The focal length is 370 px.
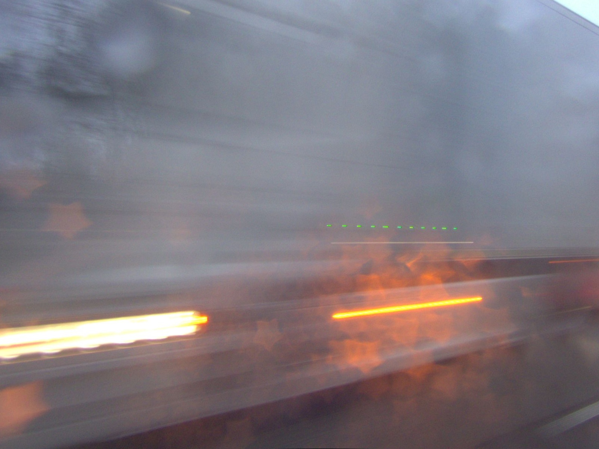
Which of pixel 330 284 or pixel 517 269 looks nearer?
pixel 330 284

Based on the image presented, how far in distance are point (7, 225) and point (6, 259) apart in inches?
56.1

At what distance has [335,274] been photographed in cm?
297

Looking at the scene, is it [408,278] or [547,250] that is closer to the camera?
[408,278]

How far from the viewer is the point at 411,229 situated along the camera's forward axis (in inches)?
129

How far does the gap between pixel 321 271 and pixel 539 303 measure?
3.01 m

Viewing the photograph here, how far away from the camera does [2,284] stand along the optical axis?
24.4 ft

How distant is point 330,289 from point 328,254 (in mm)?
260

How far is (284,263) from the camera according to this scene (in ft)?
9.14

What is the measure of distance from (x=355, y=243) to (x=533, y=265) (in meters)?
2.56

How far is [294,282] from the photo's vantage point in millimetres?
2807

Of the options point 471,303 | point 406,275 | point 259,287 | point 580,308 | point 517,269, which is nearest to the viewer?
point 259,287

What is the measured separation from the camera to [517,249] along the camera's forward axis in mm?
3944

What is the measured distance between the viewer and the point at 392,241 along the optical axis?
3.17 m

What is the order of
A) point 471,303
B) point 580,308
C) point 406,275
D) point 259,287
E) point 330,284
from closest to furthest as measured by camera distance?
point 259,287
point 330,284
point 406,275
point 471,303
point 580,308

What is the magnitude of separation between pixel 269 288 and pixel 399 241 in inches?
49.0

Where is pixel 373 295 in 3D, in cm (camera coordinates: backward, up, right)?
(-303, -57, 62)

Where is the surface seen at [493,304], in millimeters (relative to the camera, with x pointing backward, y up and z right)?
(-3769, -816, 2054)

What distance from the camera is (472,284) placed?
368 centimetres

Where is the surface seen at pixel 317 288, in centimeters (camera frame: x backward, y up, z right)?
(-290, -48, 14)

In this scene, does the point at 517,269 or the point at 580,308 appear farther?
the point at 580,308

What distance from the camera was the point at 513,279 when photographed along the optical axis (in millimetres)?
3958

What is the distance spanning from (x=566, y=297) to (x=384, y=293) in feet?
9.24
